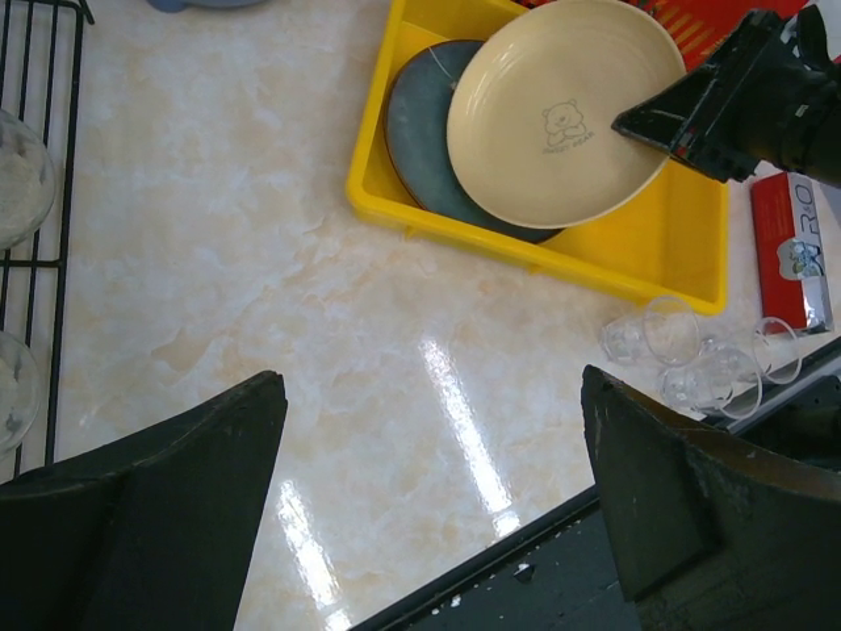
<question>Would a 9.4 inches advance of the TCP along its approach vector fall short of the cream plate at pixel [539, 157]? (yes/no)</question>
<answer>Yes.</answer>
<question>Does the cream plate appear on the left or right relative to the tool tip?</question>
<answer>Right.</answer>
